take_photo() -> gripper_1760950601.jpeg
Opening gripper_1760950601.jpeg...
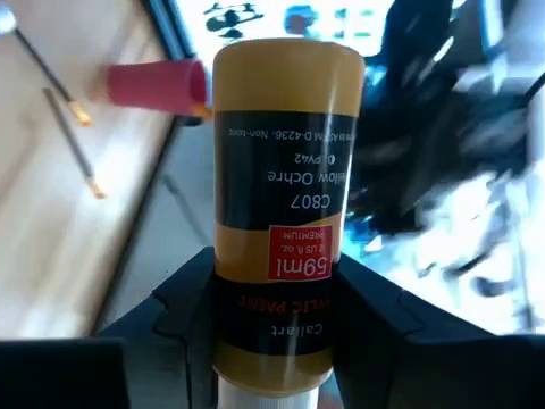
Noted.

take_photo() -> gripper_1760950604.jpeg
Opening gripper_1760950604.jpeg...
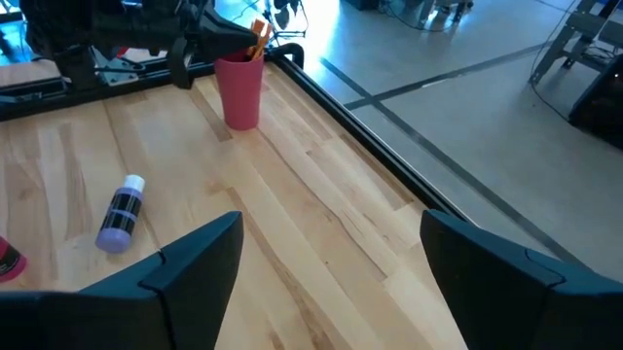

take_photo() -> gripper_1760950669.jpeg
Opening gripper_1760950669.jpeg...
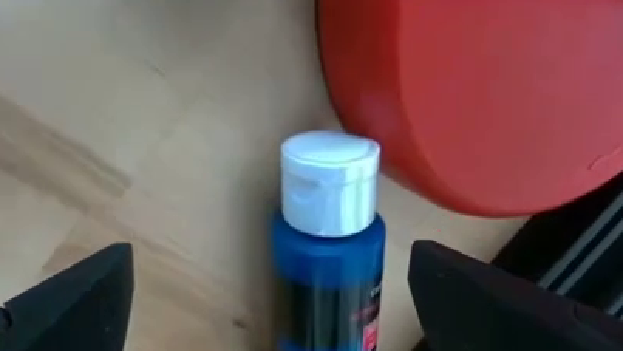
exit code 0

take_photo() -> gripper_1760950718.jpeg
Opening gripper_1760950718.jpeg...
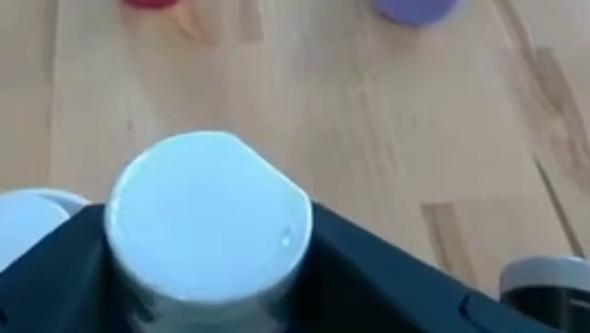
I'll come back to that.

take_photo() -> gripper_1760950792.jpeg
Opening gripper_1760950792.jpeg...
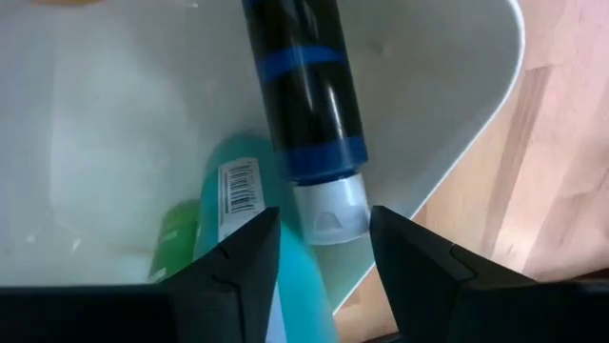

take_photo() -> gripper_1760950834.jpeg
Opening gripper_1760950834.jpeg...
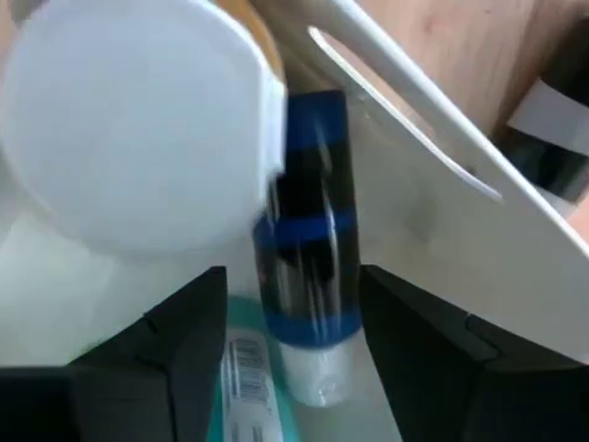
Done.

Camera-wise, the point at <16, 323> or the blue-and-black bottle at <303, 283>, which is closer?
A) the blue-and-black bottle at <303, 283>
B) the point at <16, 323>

A)

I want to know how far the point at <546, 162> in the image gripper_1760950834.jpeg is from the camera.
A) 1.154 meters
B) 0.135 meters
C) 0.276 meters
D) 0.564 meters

B)

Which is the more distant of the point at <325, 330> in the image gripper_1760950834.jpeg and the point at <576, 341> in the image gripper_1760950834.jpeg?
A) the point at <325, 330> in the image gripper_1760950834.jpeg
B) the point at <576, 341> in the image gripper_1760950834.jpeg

A)

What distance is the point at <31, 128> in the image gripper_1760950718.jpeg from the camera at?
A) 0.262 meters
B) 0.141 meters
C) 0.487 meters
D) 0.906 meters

A)

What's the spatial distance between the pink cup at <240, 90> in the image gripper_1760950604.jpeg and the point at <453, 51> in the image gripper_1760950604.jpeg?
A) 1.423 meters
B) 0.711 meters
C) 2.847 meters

C)

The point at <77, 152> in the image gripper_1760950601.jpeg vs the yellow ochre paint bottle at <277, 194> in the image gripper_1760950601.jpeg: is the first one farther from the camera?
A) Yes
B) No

A)

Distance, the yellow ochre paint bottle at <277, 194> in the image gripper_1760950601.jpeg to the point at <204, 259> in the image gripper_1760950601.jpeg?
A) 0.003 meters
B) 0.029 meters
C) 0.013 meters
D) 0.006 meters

B)

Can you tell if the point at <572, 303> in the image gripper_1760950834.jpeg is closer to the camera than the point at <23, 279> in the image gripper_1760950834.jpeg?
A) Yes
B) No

A)

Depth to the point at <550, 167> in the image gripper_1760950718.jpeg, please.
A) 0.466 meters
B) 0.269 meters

B)

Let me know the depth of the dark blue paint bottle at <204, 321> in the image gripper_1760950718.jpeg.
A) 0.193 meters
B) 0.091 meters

B)

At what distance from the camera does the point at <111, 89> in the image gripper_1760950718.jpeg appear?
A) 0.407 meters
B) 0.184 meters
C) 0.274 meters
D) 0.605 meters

C)

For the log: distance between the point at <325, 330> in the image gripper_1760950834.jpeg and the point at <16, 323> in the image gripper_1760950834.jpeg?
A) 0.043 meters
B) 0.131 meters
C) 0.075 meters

B)

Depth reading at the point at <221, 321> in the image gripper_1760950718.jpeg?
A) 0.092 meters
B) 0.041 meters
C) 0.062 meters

A)

